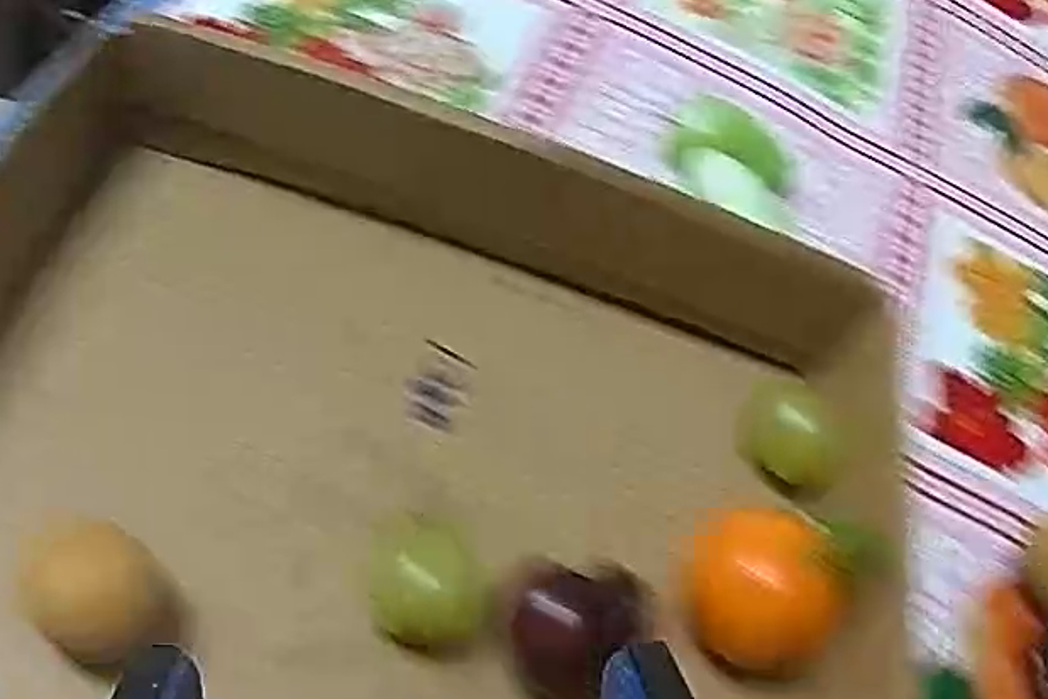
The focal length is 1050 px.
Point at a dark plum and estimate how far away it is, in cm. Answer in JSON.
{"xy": [566, 620], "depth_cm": 18.8}
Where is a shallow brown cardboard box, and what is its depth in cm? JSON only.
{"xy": [283, 369], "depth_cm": 23.2}
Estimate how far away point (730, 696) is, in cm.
20.8
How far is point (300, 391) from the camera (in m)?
0.230
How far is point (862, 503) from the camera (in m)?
0.218
